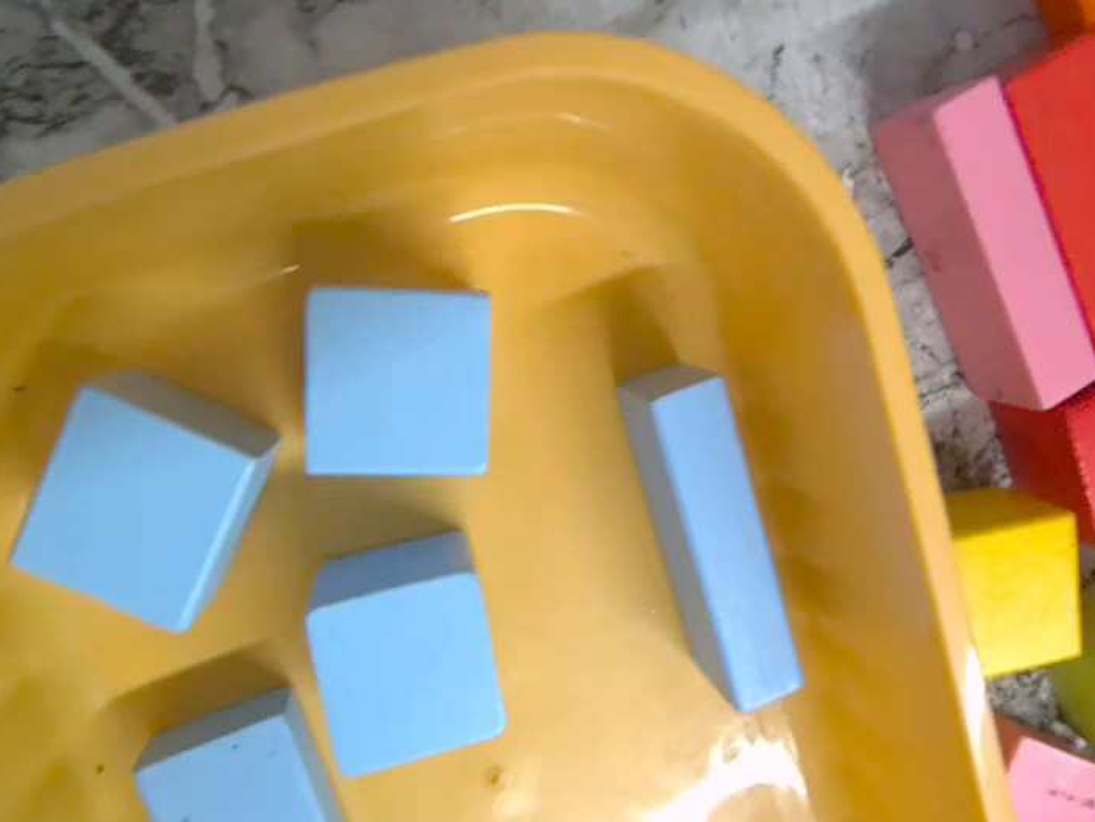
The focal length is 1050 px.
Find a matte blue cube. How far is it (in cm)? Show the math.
Position in the image: (160, 460)
Edges: (51, 458), (239, 538)
Apparent size = sqrt((239 - 51)^2 + (538 - 458)^2) = 204 px
True size: about 3.0 cm
Distance from the camera = focal length * true size / apparent size = 1050 * 3.0 / 204 = 15.4 cm
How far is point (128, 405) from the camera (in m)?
0.164
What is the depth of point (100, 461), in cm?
16.4
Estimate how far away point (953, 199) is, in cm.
19.7
